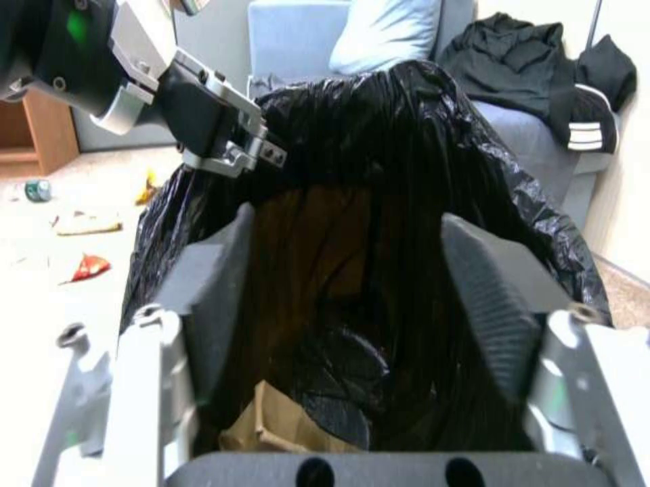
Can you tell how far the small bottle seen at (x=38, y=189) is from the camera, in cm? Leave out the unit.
118.6
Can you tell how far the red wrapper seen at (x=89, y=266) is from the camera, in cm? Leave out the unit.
83.3
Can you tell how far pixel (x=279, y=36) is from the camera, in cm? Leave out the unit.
166.7
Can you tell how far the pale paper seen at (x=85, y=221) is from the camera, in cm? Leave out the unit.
104.3
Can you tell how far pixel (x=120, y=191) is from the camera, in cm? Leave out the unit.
131.1
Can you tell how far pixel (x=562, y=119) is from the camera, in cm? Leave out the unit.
69.9
